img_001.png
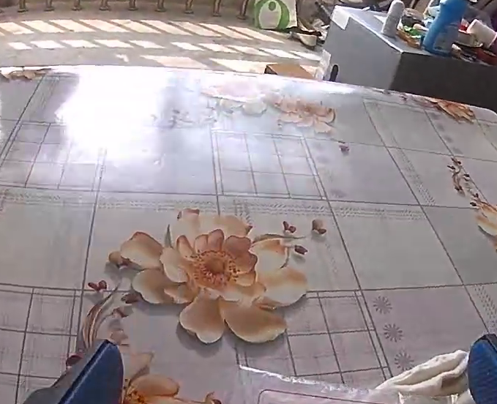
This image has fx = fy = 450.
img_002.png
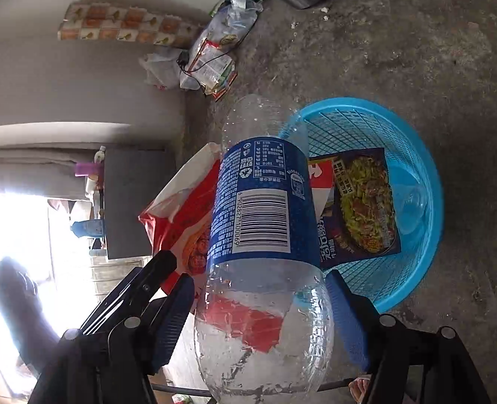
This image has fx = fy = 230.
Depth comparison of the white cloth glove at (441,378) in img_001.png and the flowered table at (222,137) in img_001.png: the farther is the flowered table.
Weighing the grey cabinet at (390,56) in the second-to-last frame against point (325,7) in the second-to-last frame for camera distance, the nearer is the grey cabinet at (390,56) in the second-to-last frame.
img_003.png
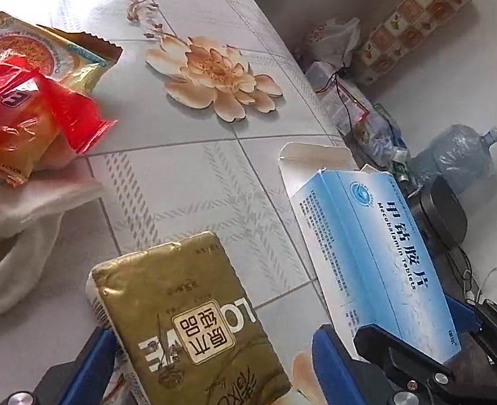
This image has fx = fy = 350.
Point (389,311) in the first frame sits 11.7 inches from the camera.
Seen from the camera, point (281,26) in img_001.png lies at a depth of 84.9 inches.
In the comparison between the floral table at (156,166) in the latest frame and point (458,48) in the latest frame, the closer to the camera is the floral table at (156,166) in the latest frame.
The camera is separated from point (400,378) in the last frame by 5.2 inches.
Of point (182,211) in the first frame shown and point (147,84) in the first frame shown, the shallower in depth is point (182,211) in the first frame shown.
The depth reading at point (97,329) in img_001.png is 9.9 inches.
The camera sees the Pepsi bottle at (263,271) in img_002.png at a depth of 3.6 inches.
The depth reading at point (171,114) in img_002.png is 44.2 inches.
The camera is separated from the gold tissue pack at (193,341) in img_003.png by 4.3 inches.
